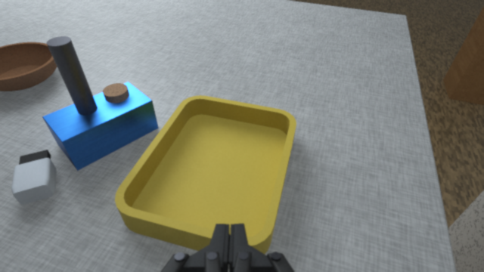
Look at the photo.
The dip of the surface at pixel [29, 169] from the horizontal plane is 0°.
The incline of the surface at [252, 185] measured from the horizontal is 0°.
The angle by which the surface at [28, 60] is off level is 41°.
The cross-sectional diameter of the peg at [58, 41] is 16 mm.
